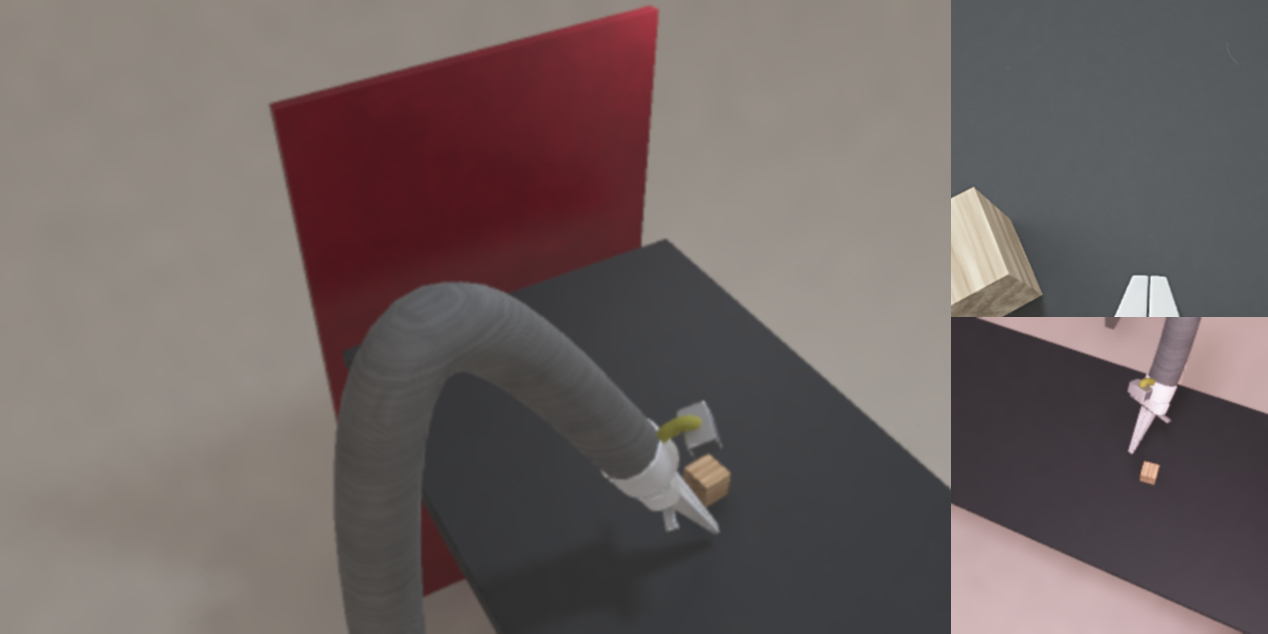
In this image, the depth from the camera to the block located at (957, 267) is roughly 17.0 centimeters.
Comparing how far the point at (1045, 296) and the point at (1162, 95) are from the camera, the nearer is the point at (1045, 296).
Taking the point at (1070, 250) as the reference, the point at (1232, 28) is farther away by 3.3 centimeters.
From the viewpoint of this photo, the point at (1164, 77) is 23.1 centimeters away.
